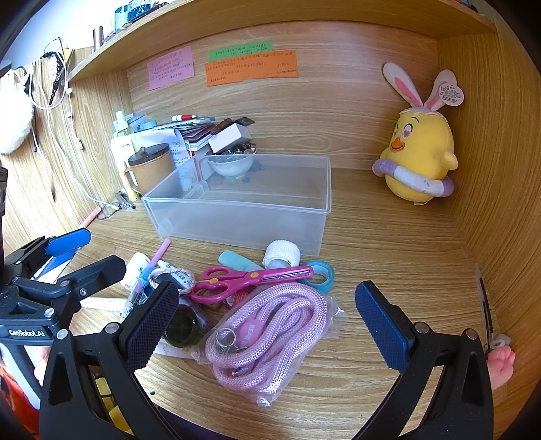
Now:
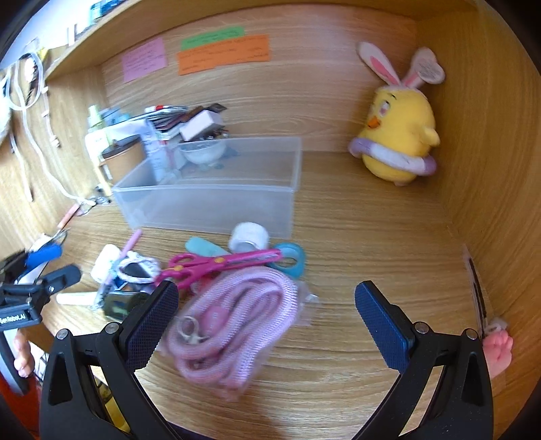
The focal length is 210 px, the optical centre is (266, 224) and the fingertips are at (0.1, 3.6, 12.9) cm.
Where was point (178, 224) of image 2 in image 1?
[208, 237]
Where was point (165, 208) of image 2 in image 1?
[195, 220]
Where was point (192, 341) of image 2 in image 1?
[229, 351]
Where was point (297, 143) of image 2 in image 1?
[326, 164]
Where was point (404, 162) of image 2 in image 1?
[425, 185]
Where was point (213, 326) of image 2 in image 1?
[249, 337]
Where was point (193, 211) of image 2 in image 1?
[224, 225]
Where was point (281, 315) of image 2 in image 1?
[312, 327]
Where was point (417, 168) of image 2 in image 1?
[437, 191]
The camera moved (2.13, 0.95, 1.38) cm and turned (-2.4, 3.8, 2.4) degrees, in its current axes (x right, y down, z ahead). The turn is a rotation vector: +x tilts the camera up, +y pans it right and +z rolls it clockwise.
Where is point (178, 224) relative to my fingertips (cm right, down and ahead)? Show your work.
In image 1: (208, 237)
Lens distortion: too large to triangulate
Depth ≈ 26.6 cm
Right of the camera ≈ -11.9 cm
Down from the camera ≈ 0.0 cm
From the fingertips = (right, down, depth) − fingertips = (-11.9, 0.0, 26.6) − (0.1, 3.6, 12.9) = (-12.0, -3.6, 13.7) cm
Between the fingers? no
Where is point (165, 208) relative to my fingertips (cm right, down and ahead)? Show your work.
In image 1: (195, 220)
Lens distortion: too large to triangulate
Depth ≈ 24.7 cm
Right of the camera ≈ -13.0 cm
Down from the camera ≈ -2.1 cm
From the fingertips = (right, down, depth) − fingertips = (-13.0, -2.1, 24.7) − (0.1, 3.6, 12.9) = (-13.1, -5.7, 11.8) cm
Between the fingers? no
